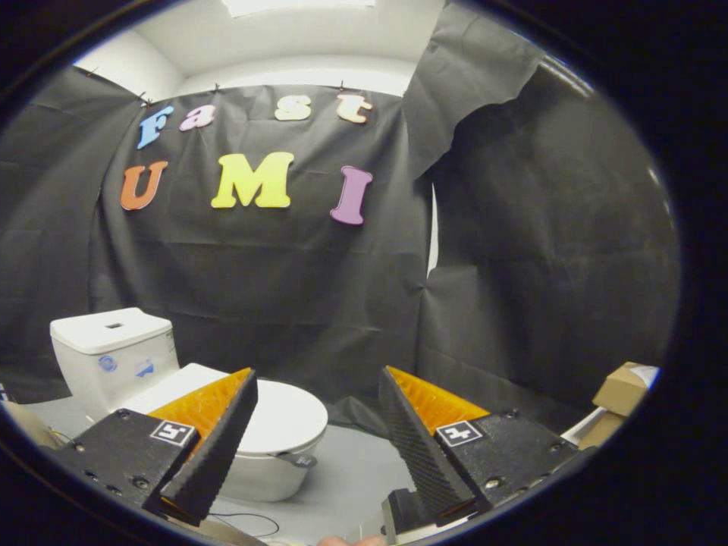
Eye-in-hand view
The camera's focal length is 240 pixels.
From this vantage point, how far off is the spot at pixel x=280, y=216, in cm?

106.4 centimetres

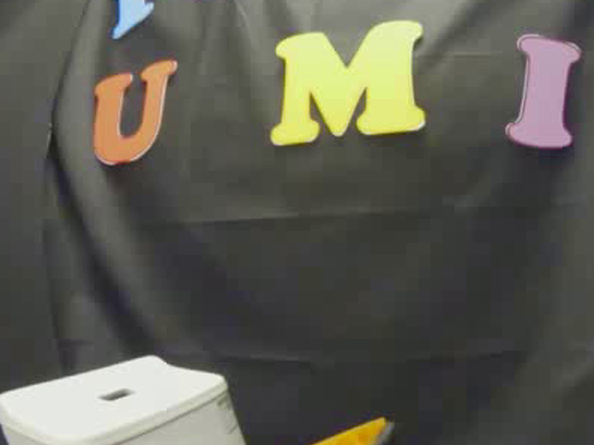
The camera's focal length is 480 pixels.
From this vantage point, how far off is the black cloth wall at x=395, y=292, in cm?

113.1 centimetres

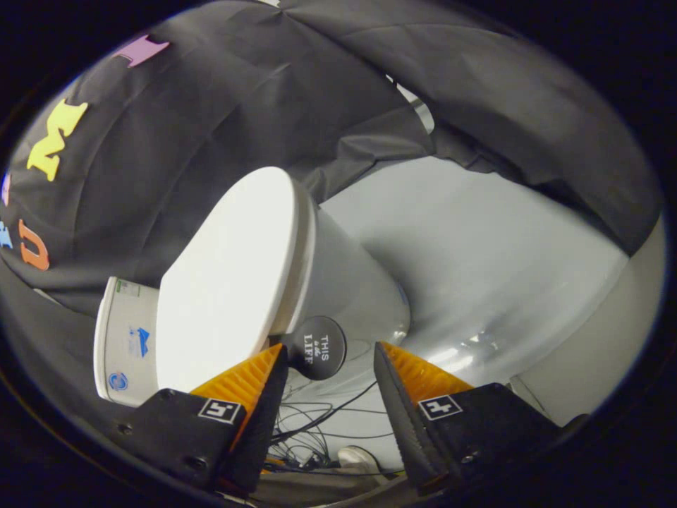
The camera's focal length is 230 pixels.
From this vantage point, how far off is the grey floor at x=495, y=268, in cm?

38.7 centimetres

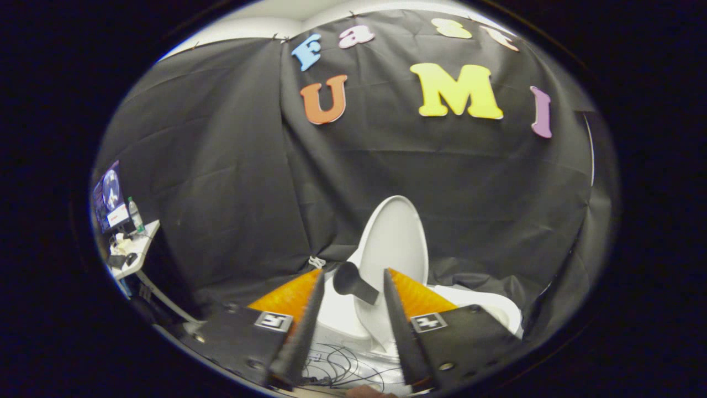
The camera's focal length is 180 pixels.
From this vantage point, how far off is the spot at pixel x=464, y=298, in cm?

42.9 centimetres

